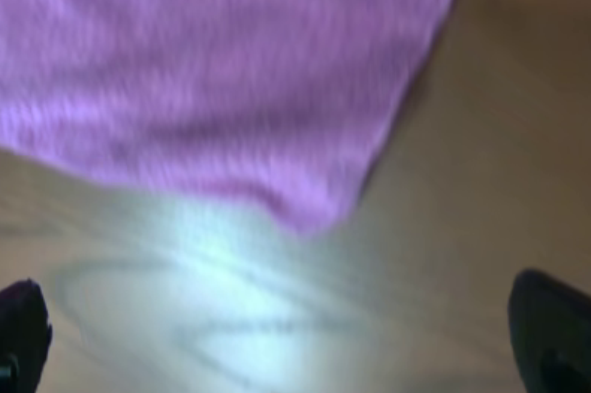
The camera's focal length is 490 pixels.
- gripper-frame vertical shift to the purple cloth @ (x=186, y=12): 2.2 cm up
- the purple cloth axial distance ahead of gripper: 19.9 cm
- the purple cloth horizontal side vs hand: left
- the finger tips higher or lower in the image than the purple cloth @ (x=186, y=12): lower
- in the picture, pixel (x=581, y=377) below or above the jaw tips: below
